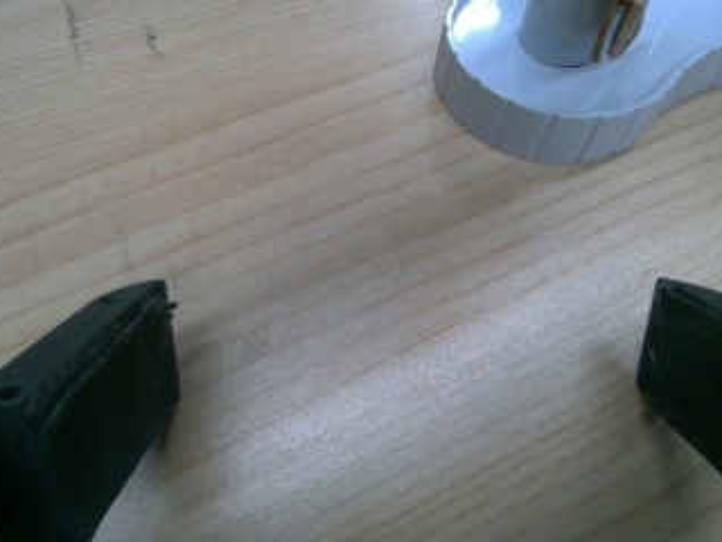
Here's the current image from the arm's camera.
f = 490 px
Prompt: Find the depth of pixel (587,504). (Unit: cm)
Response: 8.7 cm

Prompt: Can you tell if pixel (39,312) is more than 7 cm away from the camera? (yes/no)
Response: yes

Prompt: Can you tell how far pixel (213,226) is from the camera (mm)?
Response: 113 mm

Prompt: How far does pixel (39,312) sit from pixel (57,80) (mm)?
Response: 71 mm

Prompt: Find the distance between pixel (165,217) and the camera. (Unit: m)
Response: 0.114 m

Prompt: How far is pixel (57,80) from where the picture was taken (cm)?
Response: 13.4 cm

